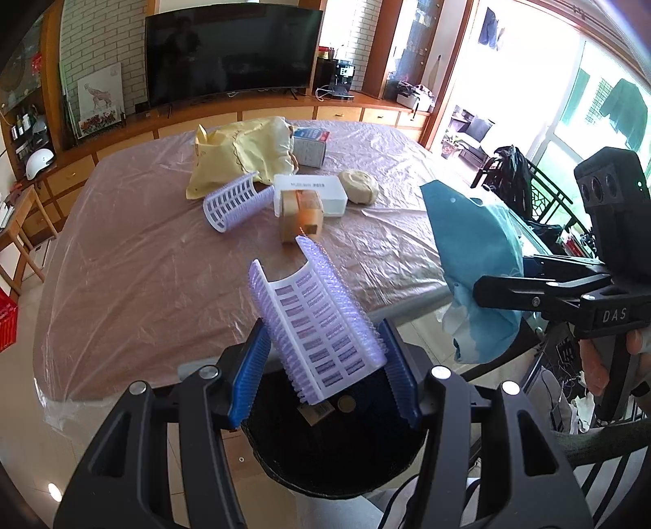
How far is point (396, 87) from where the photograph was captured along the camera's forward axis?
6.429 feet

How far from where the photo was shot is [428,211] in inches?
5.72

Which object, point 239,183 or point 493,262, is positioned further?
point 239,183

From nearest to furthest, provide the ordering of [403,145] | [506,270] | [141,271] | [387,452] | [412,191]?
1. [506,270]
2. [141,271]
3. [387,452]
4. [412,191]
5. [403,145]

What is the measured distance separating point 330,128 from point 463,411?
1.656 feet

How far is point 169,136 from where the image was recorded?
37.0cm

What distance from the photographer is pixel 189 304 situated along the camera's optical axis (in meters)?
0.180

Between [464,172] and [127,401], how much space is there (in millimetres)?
3116

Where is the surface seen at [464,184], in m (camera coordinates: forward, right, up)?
(0.403, 0.269, 0.157)

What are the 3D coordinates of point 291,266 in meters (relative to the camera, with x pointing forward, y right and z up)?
(0.220, -0.028, 0.000)

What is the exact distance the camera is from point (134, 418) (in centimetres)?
4.5

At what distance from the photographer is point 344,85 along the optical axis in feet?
5.428

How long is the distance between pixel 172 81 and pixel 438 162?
5.470 ft

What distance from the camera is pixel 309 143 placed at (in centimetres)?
30.9

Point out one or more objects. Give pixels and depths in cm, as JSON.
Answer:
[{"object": "curved lilac plastic tray", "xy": [320, 330], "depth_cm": 9.1}, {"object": "white box", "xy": [333, 197], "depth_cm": 25.5}, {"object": "yellow bag", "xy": [240, 155], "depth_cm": 25.0}, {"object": "cream roll", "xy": [359, 186], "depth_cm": 27.8}, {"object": "blue-and-white carton", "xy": [310, 147], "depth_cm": 31.3}, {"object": "table", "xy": [134, 261], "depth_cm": 19.3}]

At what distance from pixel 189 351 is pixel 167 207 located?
7.02 inches

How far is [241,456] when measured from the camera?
1.174 ft

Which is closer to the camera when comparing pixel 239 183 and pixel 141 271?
pixel 141 271
